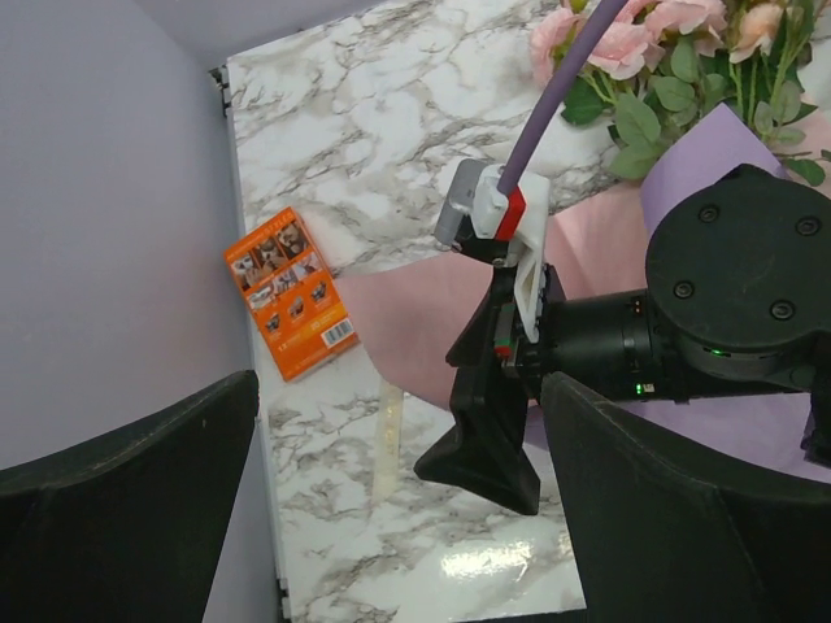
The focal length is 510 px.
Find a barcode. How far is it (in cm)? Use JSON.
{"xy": [335, 331], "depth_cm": 54.0}
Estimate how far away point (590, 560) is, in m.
0.110
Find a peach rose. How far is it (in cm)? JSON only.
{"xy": [760, 22], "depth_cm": 45.9}
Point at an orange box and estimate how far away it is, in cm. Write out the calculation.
Pixel: (281, 273)
Edge pixels: (251, 313), (330, 273)
Size in pixels = sqrt((330 - 251)**2 + (313 - 273)**2) = 89 px
True size ~ 10.1 cm
Depth = focal length * true size / size in pixels = 510 * 10.1 / 89 = 57.9 cm
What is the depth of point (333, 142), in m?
0.608
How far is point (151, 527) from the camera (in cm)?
9.1
